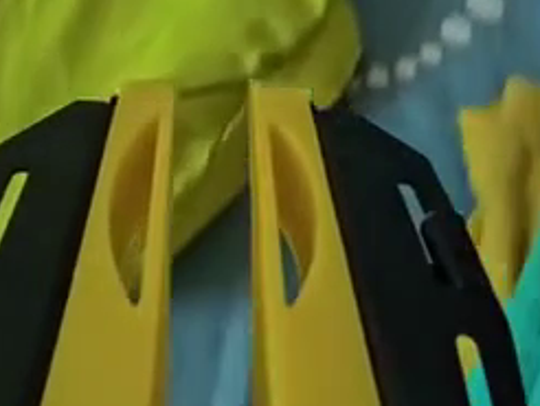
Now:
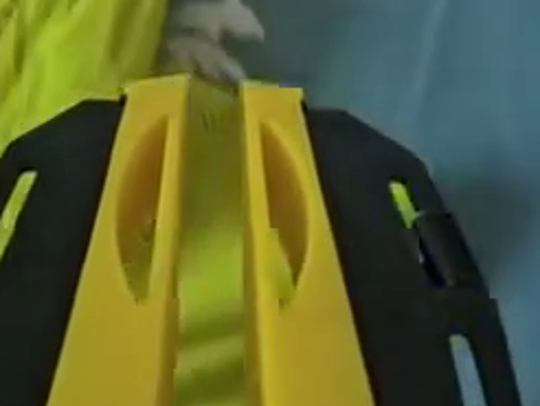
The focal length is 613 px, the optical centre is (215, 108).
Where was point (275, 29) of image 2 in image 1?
out of view
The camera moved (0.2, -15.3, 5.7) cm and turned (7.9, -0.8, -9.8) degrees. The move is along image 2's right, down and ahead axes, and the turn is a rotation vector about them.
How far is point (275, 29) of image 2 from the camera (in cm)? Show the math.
Same point in image 1: out of view, so can't triangulate
Estimated depth ≈ 32.1 cm
